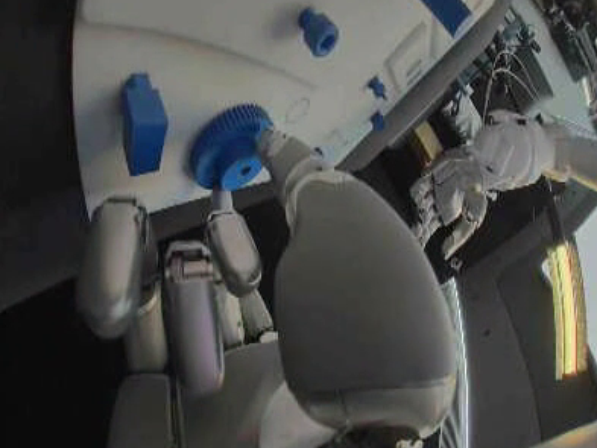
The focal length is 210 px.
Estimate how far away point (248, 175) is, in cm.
14.0
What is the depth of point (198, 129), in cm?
10.9
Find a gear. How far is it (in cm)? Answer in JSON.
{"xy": [231, 148], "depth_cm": 11.7}
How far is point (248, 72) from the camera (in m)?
0.10
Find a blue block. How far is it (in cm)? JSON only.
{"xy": [146, 123], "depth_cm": 5.5}
